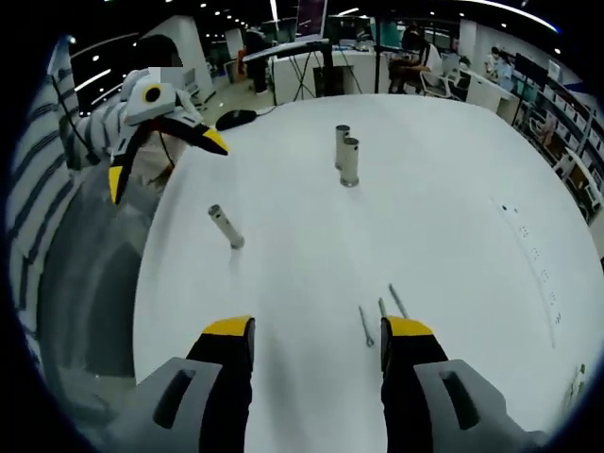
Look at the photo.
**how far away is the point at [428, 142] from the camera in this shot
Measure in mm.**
about 313 millimeters

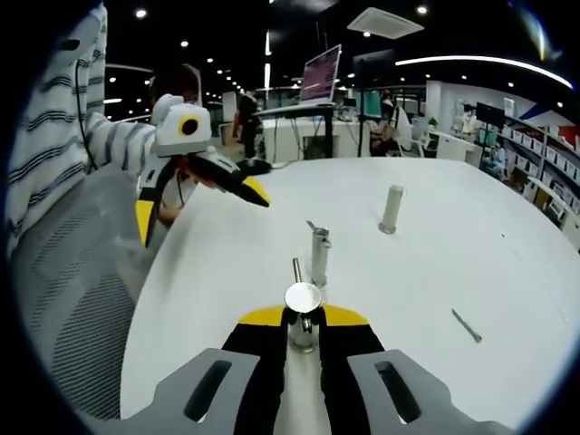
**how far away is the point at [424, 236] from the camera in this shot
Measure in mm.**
about 237 millimeters

